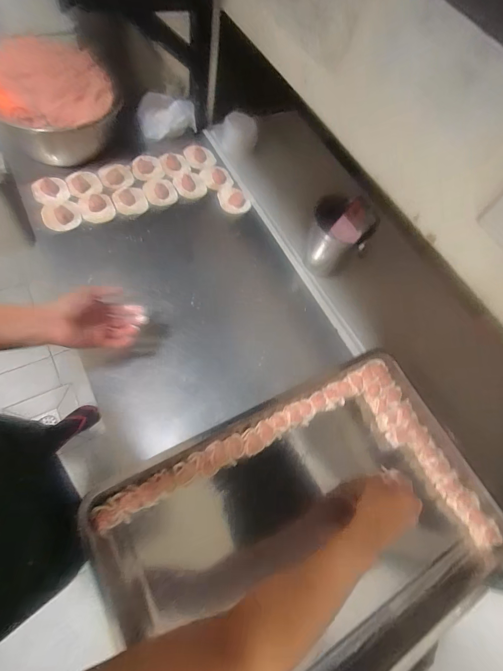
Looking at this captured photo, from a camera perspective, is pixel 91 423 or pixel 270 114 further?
pixel 91 423

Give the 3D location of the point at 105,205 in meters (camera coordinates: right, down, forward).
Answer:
(-0.333, -0.297, 0.777)

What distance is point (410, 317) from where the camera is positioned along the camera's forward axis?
32.72 inches

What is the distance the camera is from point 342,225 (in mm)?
747

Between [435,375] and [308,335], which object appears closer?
[308,335]

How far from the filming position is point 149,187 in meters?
0.816

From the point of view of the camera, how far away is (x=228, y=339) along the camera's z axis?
0.672m

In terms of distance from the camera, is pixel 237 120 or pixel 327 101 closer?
pixel 327 101

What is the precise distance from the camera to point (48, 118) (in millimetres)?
720

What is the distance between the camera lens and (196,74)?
84.3 cm

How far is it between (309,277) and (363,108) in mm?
318

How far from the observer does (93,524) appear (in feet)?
1.534

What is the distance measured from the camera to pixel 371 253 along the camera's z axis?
0.794m

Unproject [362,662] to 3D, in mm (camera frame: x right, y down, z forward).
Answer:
(147, 435, 453)

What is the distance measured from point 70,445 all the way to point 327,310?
111.9cm

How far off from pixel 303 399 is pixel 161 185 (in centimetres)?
60.6

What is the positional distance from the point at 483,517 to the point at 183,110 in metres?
1.084

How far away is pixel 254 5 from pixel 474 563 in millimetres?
1111

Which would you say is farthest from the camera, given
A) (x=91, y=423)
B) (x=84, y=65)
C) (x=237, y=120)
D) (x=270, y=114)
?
(x=91, y=423)

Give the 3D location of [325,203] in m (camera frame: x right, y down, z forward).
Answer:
(0.159, -0.285, 0.734)

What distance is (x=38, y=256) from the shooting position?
1522mm

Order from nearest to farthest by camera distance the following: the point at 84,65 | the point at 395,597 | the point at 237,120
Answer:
the point at 395,597 < the point at 84,65 < the point at 237,120

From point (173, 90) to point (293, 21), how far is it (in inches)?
17.61
